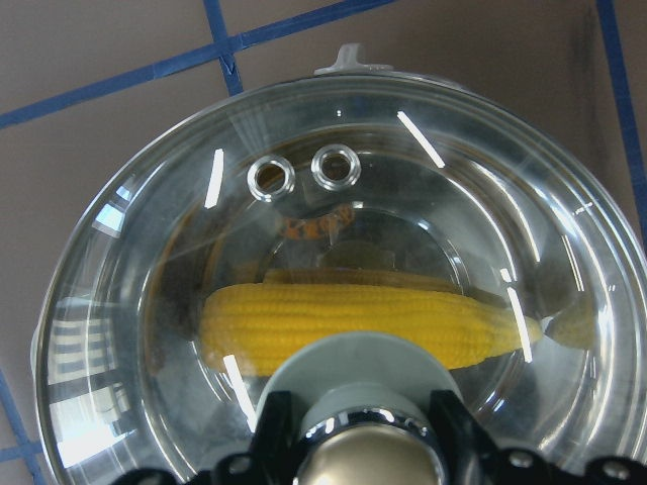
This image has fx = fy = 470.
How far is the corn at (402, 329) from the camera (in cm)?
22.8
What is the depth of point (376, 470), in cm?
11.7
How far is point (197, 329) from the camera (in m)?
0.230
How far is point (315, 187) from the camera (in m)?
0.229
